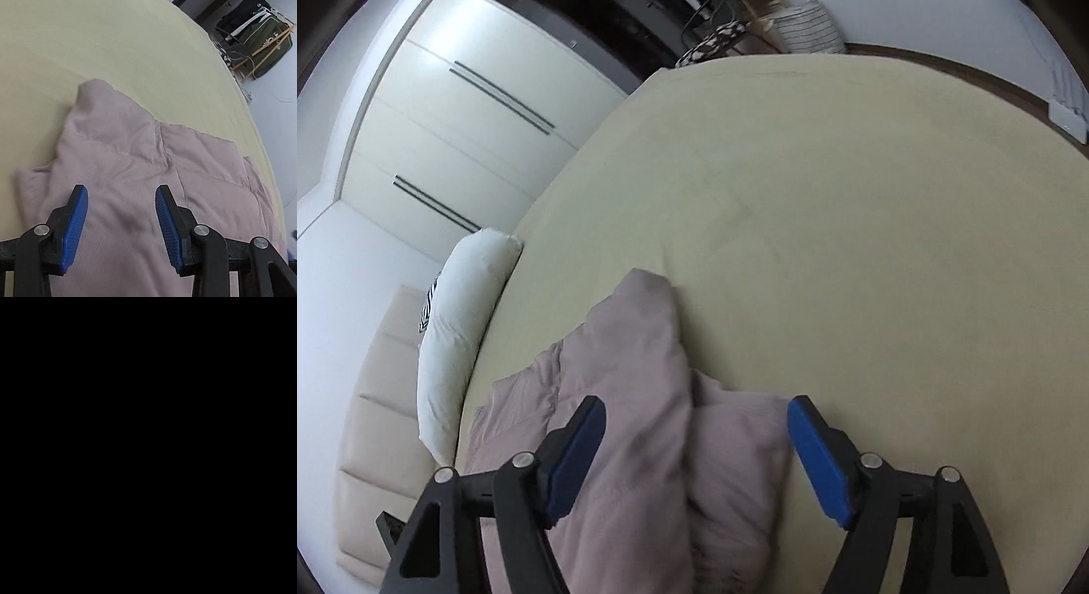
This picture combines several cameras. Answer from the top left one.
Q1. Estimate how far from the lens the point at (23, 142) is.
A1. I'd say 0.5 feet.

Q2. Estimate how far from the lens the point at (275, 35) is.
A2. I'd say 6.0 feet.

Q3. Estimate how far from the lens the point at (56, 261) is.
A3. I'd say 0.2 feet.

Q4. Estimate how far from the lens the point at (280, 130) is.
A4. I'd say 6.1 feet.

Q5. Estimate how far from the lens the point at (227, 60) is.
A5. I'd say 6.3 feet.

